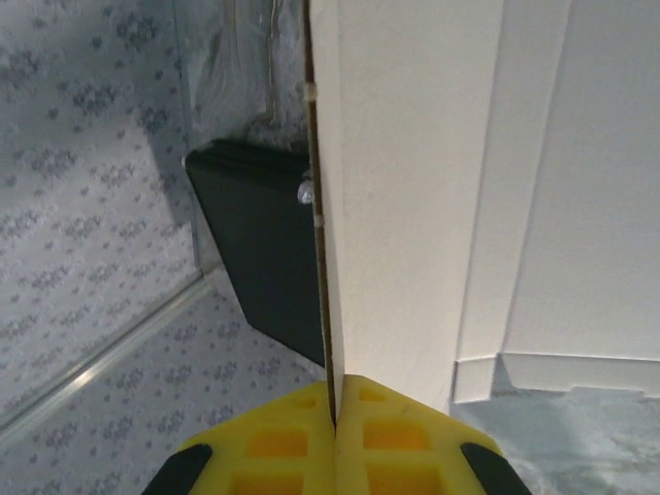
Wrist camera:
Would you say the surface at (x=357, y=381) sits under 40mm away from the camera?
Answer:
No
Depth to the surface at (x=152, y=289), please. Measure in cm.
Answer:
Around 77.7cm
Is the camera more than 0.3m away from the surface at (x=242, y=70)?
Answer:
Yes
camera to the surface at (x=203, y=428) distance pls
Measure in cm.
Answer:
Around 72.6cm
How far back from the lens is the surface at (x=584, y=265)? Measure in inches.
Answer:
Around 8.1in
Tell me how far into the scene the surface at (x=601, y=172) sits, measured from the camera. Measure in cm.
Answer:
Around 18.1cm
